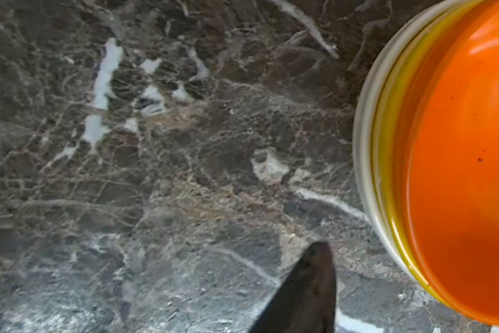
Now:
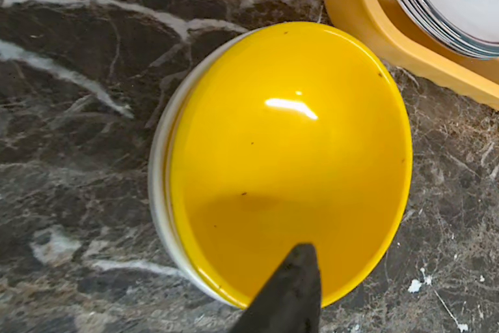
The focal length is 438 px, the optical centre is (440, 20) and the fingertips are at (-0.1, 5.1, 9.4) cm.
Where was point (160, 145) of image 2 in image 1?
[375, 89]
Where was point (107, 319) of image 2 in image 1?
[303, 244]
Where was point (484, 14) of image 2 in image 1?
out of view
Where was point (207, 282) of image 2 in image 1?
[391, 234]
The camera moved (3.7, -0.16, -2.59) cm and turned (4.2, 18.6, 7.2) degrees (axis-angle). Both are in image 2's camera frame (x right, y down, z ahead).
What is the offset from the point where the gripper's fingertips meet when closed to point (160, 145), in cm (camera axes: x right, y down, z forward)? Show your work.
Same point in image 1: (375, 89)
Lens distortion: small
Without the rotation = (375, 89) rotated by (-4.2, -18.6, -7.2) degrees = (227, 150)
Shift in x = 227 - 160 = 67 px
Pixels from centre = 227 - 440 = -213 px
Depth = (focal length * move right - pixels from centre * move ahead) / shift = (438 * 3.7 - (-213) * (-2.59)) / 67 = (1620.6 - 551.67) / 67 = 1068.93 / 67 = 16.0 cm
Right of the camera: about -10.2 cm
Down from the camera: about 4.3 cm
Offset = (right, down, depth) - fingertips = (-10.2, 4.3, 16.0) - (-0.1, 5.1, 9.4) = (-10.1, -0.8, 6.6) cm
If I closed now, would that point be between the fingertips? no
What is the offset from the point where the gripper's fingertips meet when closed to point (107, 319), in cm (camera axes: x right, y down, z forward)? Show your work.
Same point in image 1: (303, 244)
Lens distortion: small
Without the rotation = (303, 244) rotated by (-4.2, -18.6, -7.2) degrees = (152, 359)
Shift in x = 152 - 107 = 45 px
Pixels from centre = 152 - 440 = -288 px
Depth = (focal length * move right - pixels from centre * move ahead) / shift = (438 * 3.7 - (-288) * (-2.59)) / 45 = (1620.6 - 745.92) / 45 = 874.68 / 45 = 19.4 cm
Right of the camera: about -14.8 cm
Down from the camera: about 12.4 cm
Offset = (right, down, depth) - fingertips = (-14.8, 12.4, 19.4) - (-0.1, 5.1, 9.4) = (-14.7, 7.3, 10.0) cm
If I closed now, would that point be between the fingertips? no
